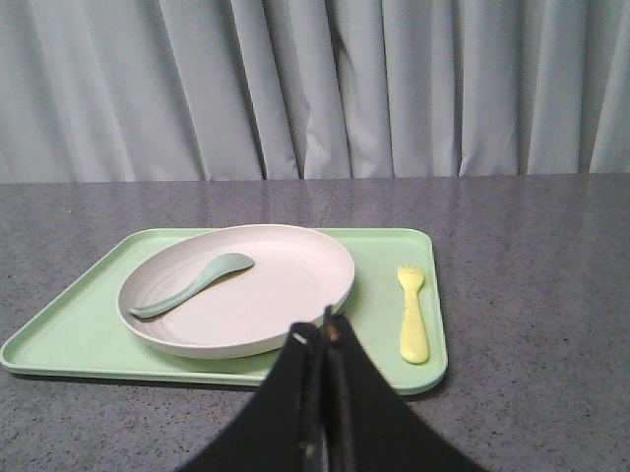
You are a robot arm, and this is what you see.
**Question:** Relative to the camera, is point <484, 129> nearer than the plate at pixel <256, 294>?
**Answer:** No

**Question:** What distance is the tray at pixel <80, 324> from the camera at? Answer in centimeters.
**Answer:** 46.7 cm

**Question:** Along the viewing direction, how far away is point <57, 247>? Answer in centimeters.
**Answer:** 64.2 cm

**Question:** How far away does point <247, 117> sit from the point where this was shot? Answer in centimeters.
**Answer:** 79.8 cm

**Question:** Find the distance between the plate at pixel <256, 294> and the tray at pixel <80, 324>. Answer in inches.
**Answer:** 6.7 in

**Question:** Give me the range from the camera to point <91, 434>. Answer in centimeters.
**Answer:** 34.6 cm

